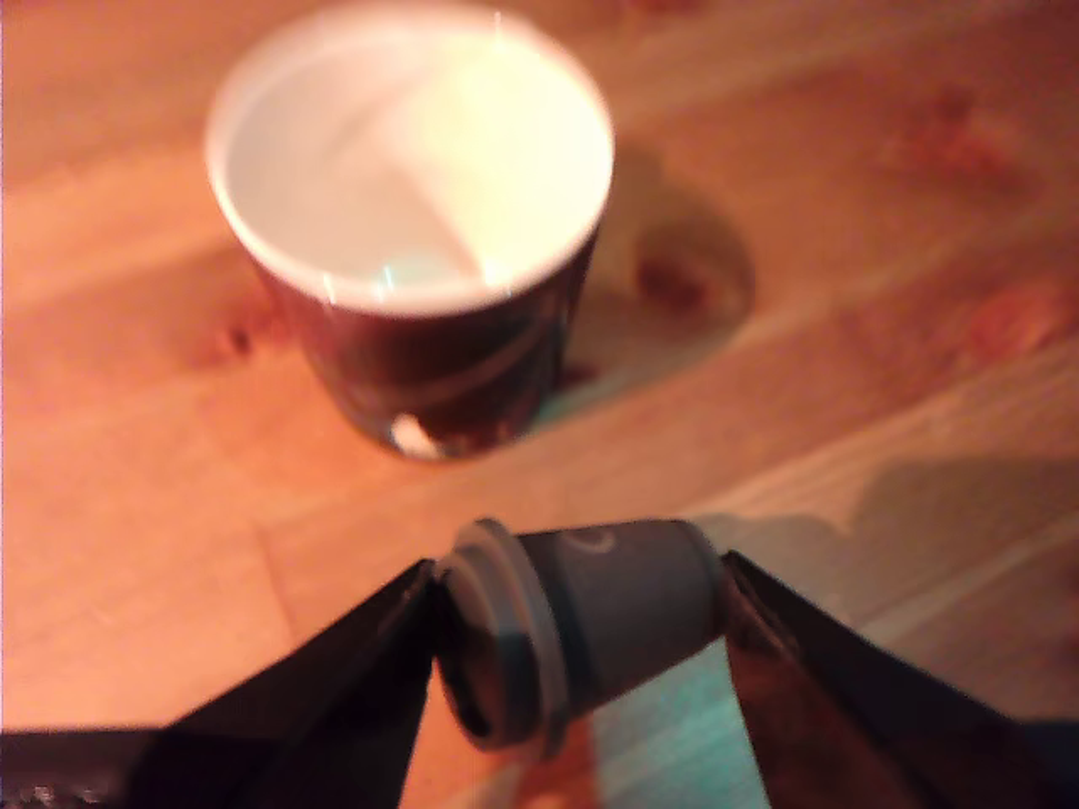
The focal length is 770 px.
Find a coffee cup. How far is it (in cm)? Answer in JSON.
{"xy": [410, 218], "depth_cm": 22.0}
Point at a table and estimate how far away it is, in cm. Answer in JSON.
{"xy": [137, 506], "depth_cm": 20.1}
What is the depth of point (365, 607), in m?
0.112
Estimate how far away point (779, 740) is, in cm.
10.3
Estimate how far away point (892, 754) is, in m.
0.075
